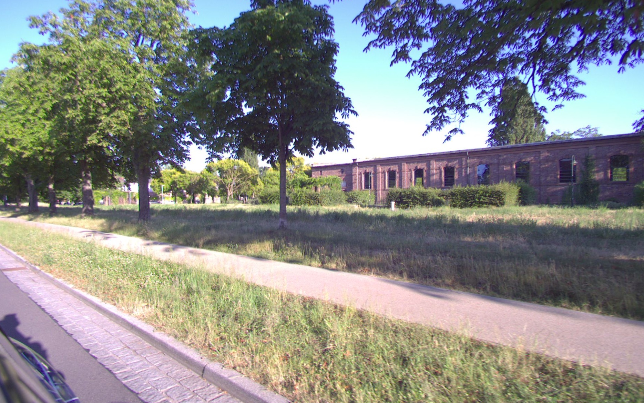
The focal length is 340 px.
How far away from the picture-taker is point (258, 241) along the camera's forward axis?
376 inches

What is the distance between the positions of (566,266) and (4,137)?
2780 centimetres

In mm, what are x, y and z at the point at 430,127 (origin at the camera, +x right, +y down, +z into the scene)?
(2639, -1746, 8411)

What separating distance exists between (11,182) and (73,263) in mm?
47937

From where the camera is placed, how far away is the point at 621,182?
113ft

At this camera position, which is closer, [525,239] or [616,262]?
[616,262]

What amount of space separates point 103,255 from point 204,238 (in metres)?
3.21

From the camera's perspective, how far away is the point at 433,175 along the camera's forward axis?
153ft

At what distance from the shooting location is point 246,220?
53.2 ft

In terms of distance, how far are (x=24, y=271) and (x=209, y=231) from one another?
576 centimetres

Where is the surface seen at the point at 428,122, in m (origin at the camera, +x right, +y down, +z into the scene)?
(2.64, -1.90, 8.55)

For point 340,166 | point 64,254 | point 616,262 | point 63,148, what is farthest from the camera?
point 340,166

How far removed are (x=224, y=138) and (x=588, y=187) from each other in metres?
39.6

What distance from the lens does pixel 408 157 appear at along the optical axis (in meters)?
48.8

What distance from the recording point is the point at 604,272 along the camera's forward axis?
5.13 m

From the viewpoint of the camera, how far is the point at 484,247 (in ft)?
24.7

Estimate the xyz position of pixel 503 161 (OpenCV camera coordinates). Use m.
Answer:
(21.52, -4.60, 41.16)

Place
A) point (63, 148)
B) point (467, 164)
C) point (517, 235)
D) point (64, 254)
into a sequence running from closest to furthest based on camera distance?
1. point (64, 254)
2. point (517, 235)
3. point (63, 148)
4. point (467, 164)

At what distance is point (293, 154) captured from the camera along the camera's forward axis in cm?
1117

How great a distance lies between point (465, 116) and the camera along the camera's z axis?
939 cm

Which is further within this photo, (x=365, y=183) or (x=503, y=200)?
(x=365, y=183)

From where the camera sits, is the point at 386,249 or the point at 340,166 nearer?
the point at 386,249

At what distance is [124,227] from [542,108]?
16788 mm
